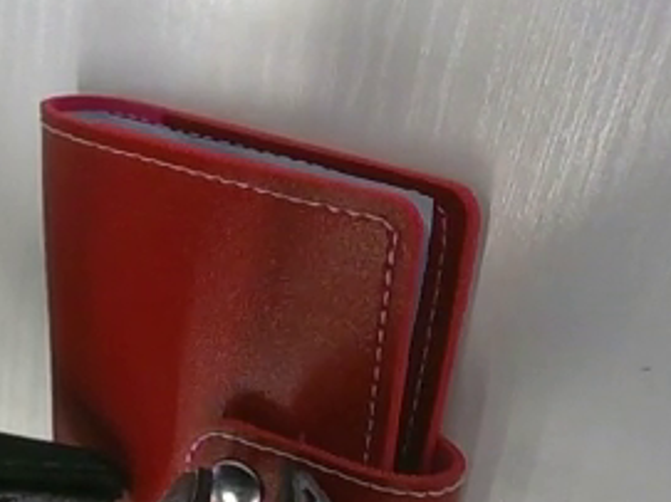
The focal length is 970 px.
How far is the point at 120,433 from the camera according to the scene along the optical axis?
171mm

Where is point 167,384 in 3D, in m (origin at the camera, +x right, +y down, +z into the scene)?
(-0.028, 0.023, 0.161)

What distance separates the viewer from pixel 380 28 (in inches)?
5.62

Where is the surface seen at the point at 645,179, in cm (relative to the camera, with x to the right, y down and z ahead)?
(3.9, -0.9, 12.8)

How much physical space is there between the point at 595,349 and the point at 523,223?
0.066 feet

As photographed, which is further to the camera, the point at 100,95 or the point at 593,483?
the point at 100,95

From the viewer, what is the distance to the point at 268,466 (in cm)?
15.2

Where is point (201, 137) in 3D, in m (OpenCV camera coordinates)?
(-0.022, -0.018, 0.159)

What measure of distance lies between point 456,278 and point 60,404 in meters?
0.08

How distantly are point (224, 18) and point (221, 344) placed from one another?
0.168ft

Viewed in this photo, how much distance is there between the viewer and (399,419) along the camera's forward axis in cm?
14.4

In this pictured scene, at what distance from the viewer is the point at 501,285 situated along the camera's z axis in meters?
0.14

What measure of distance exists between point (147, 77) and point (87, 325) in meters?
0.04

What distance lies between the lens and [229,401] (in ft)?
0.51

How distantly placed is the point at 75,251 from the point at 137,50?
3.5cm

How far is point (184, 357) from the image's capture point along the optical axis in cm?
15.7

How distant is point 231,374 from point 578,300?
5.4 cm

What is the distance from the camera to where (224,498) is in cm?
15.5

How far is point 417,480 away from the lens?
0.14 metres

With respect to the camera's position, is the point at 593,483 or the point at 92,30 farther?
the point at 92,30
